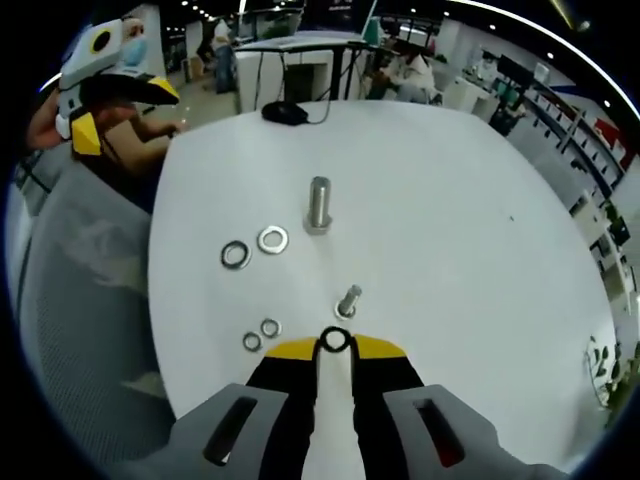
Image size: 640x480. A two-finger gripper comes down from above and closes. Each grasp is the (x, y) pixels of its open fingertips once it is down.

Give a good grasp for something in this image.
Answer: [[294, 201], [343, 208]]

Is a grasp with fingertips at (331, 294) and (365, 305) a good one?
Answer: Yes

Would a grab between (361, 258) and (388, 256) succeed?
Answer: No

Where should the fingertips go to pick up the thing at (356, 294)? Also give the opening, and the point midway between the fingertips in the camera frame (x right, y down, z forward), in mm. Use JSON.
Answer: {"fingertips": [[337, 293], [357, 315]], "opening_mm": 25, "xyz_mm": [16, 50, 171]}

